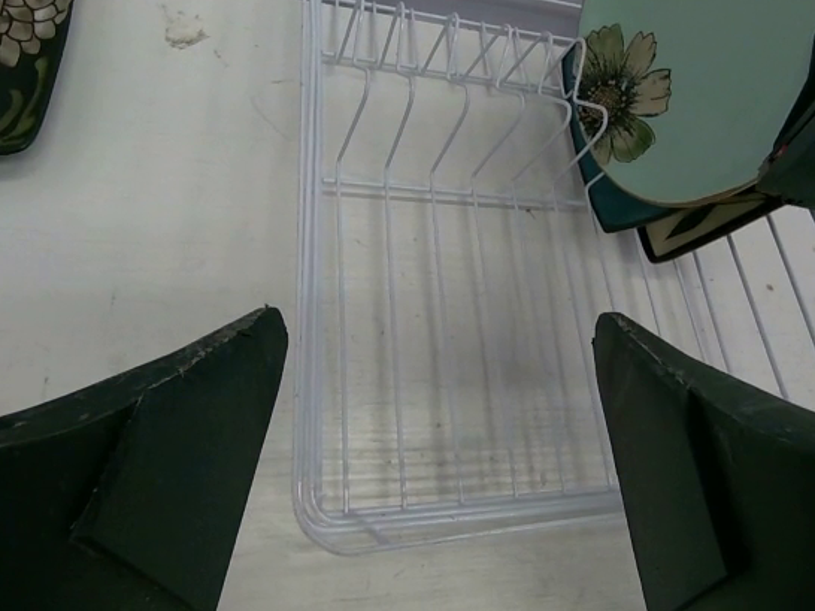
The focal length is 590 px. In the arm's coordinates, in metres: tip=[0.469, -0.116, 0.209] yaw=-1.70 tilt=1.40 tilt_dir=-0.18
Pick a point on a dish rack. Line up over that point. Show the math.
Dish rack: at (460, 271)
Where the gripper would land: (331, 457)
Offset right in the picture ≈ 0.068 m
Offset up in the picture ≈ 0.120 m
Picture right, in the arm's axes = (cos(yaw), sin(yaw)) = (cos(-1.70), sin(-1.70)) = (-0.129, -0.992)
Picture up, in the arm's axes = (-sin(yaw), cos(yaw)) = (0.992, -0.129)
Move = offset right × picture right + offset up × picture up = 0.068 × (-0.129, -0.992) + 0.120 × (0.992, -0.129) = (0.110, -0.083) m
New position = tip + move = (0.469, -0.116) + (0.110, -0.083) = (0.579, -0.199) m
Distance to move = √(0.110² + (-0.083)²) = 0.138 m
Lined up already (within 0.02 m)? 0.138 ≥ 0.02, so no
